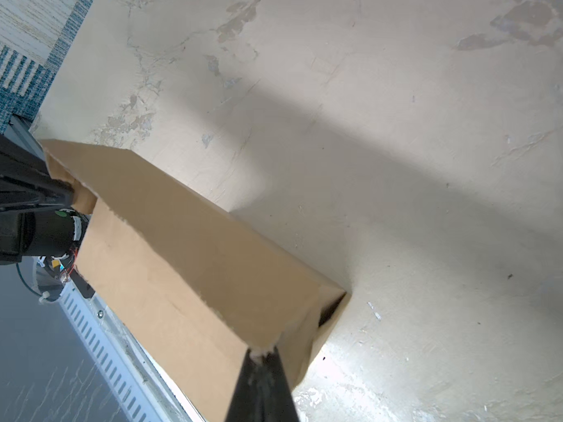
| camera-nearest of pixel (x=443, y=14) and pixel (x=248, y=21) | Pixel (x=443, y=14) |
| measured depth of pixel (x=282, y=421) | 6.4 cm |
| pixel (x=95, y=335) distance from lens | 35.5 cm |
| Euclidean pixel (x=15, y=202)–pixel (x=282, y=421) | 16.7 cm |
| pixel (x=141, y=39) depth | 40.3 cm |
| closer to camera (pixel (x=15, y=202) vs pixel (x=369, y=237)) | Pixel (x=15, y=202) |
